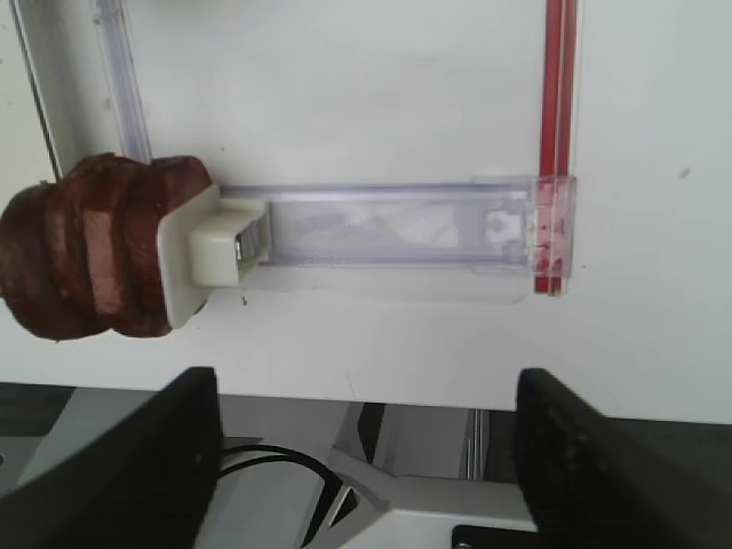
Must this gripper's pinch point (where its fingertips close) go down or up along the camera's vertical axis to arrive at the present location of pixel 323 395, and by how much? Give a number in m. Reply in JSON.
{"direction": "down", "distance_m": 0.031}

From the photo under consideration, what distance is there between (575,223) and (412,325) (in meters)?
0.08

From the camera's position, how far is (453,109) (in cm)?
20.4

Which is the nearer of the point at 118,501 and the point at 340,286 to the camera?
the point at 118,501

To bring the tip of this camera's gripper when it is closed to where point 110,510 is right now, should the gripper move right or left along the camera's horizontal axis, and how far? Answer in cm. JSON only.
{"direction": "left", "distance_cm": 3.4}

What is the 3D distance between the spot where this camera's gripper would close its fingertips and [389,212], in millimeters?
115

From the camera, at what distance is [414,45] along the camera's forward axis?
0.20 m

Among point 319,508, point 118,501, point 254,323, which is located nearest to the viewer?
point 118,501

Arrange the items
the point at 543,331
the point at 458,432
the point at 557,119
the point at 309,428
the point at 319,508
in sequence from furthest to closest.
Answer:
the point at 458,432 > the point at 309,428 > the point at 319,508 > the point at 543,331 > the point at 557,119

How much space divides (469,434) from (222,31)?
62.2 cm

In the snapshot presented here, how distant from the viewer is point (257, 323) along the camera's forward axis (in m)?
0.25

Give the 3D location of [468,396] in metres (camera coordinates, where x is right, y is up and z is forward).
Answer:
(0.044, -0.061, 0.246)

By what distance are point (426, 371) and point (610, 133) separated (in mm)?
121

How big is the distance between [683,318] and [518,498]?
10.3 centimetres

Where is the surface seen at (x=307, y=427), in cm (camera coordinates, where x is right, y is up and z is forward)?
(-5.7, -15.6, 51.4)

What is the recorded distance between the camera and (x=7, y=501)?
0.07 meters

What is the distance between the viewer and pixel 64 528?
6.5 centimetres

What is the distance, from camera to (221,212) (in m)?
0.22

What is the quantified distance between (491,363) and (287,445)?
312mm

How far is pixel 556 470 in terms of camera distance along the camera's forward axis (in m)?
0.10

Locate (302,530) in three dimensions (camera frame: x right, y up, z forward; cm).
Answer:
(-5.1, -20.8, 43.0)

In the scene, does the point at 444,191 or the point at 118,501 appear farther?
the point at 444,191

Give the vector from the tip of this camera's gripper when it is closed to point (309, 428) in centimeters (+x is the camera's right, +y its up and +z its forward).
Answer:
(-5.5, -12.4, 39.3)

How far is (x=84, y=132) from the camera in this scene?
0.750 feet

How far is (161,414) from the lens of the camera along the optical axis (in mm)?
96

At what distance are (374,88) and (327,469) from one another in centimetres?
33.7

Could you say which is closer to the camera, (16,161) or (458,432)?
(16,161)
